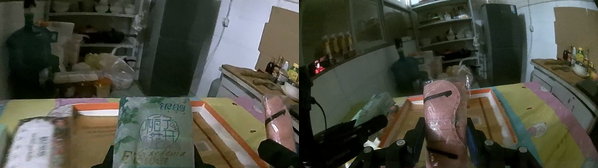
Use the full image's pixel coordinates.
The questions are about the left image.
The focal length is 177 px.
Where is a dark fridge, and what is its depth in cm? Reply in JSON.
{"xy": [181, 35], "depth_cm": 186.6}
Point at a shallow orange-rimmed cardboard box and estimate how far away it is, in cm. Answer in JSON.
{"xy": [216, 121], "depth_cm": 37.5}
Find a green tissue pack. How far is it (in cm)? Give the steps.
Position in the image: (156, 144)
Opposite edges: (113, 147), (193, 149)
Apparent span = √((193 - 113)² + (149 - 147)²) = 80 px
True span ≈ 4.7 cm
Distance = focal length · true span / apparent span = 177 · 4.7 / 80 = 10.4 cm
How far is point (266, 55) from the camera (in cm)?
133.4
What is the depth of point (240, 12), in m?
1.571
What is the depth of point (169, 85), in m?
2.202
